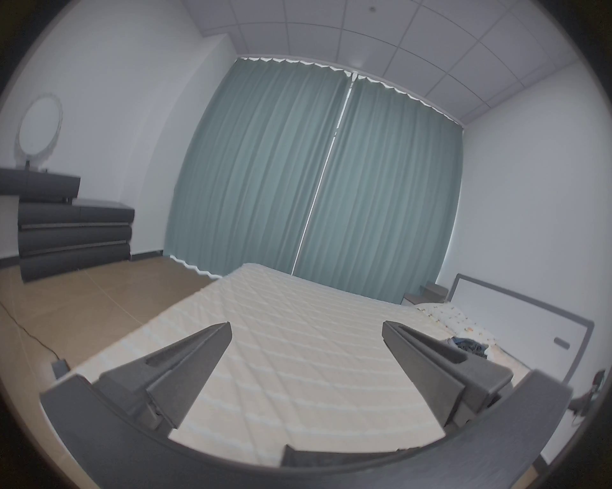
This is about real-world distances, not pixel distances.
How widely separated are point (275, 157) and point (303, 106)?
695 millimetres

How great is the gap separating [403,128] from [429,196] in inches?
33.66

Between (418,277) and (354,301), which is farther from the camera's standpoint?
(418,277)

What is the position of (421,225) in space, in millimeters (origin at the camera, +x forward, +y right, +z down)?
(1606, 1293, -215)

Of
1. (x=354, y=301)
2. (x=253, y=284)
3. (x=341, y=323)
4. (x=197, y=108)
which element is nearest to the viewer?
(x=341, y=323)

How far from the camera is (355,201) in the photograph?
1.607 metres

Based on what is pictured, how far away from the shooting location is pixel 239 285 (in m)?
0.858

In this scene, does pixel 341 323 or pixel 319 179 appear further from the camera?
pixel 319 179

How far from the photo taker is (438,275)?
1.658 m

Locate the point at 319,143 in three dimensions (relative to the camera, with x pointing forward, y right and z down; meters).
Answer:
(1.548, 0.146, -1.052)

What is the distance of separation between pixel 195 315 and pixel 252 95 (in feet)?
7.417

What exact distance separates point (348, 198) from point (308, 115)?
1.022 meters

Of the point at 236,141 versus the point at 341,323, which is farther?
the point at 236,141

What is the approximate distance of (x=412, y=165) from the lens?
1545mm

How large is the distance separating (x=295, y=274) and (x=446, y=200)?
1976 mm

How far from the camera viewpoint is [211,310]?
0.553 metres

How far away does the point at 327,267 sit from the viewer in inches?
66.19

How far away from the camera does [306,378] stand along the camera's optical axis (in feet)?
1.280

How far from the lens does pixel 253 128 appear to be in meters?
1.541

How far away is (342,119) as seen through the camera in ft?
4.938

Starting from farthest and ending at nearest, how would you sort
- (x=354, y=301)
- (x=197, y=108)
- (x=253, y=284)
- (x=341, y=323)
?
(x=197, y=108) > (x=354, y=301) > (x=253, y=284) > (x=341, y=323)

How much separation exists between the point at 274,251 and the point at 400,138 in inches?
74.95

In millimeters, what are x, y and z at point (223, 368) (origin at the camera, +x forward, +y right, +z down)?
(335, -208, 319)
